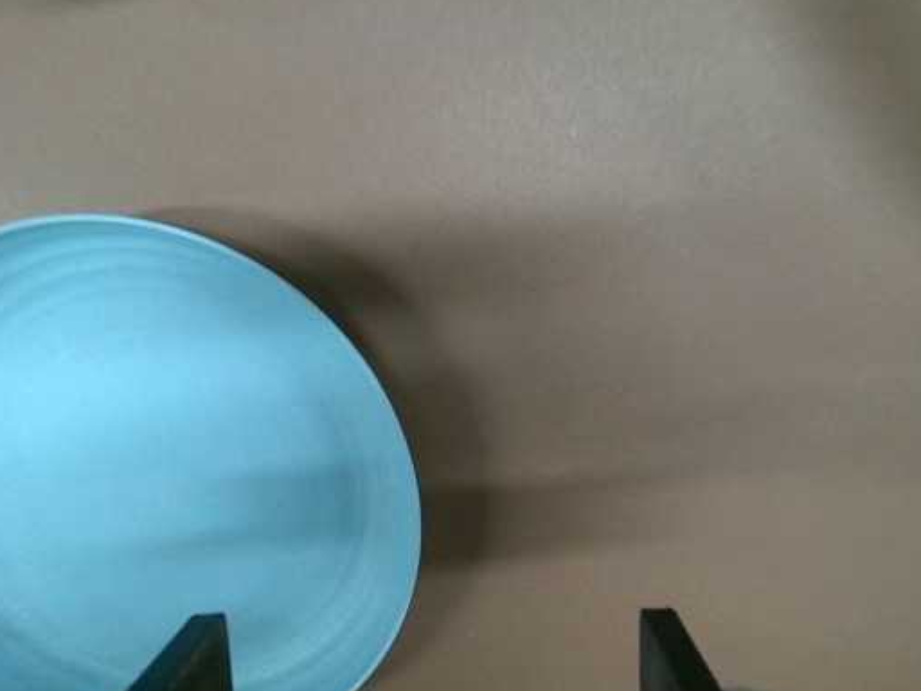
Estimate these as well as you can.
Determine the axial distance between the fingertips and the blue plate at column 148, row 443. A rough figure will do.
The blue plate: 9 centimeters.
Tell me the horizontal and vertical moves to align the end effector with the blue plate. A rough figure will do.
Translate 11 centimeters to the left and 2 centimeters up.
